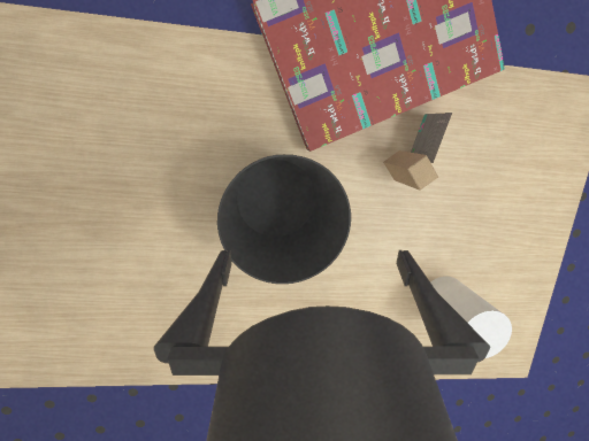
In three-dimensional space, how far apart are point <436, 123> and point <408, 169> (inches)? About 2.4 inches
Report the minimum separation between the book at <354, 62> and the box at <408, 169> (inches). About 1.5 inches
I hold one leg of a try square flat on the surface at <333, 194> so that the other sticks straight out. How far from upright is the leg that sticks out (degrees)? About 83 deg
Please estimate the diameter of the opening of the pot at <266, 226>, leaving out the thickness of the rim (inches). About 4.0 inches
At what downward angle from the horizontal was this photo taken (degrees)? About 73 deg
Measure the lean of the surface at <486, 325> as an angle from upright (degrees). About 90 deg
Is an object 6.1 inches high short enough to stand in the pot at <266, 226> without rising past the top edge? Nope
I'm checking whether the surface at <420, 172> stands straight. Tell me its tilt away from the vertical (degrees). About 90 deg
